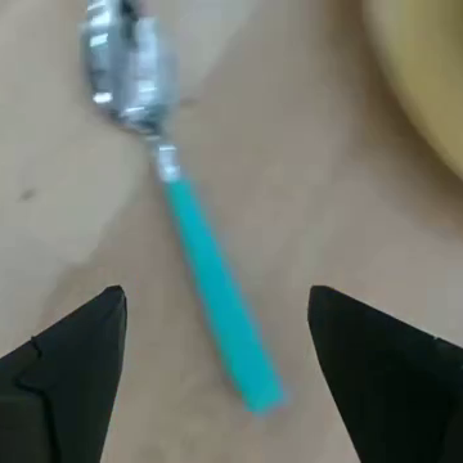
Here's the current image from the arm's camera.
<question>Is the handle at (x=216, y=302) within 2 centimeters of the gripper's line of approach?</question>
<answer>no</answer>
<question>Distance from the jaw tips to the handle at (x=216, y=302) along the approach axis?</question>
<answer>8.0 centimeters</answer>
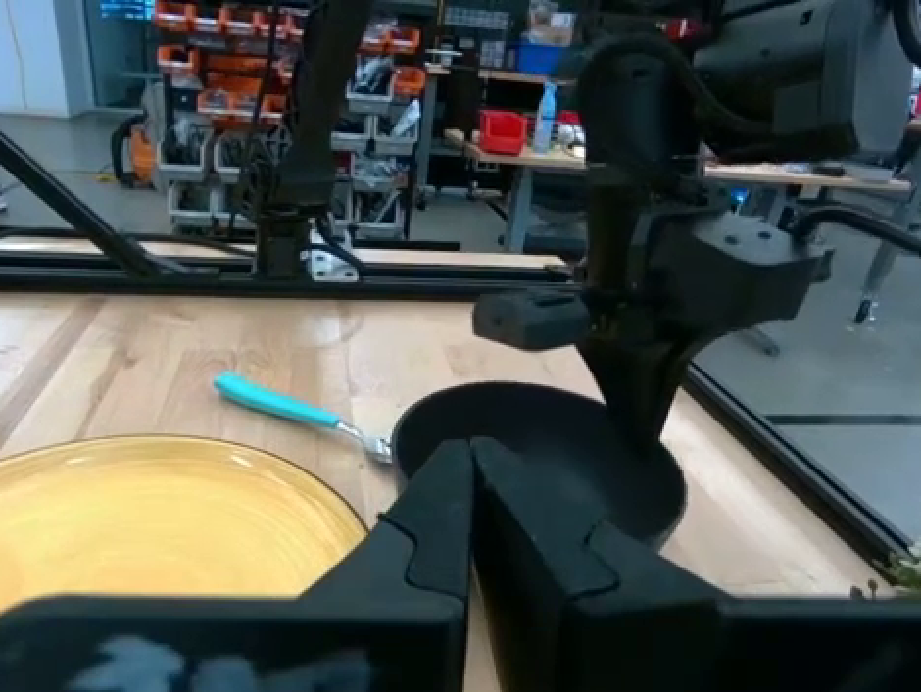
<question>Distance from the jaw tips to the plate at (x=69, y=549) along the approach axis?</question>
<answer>17.9 centimeters</answer>
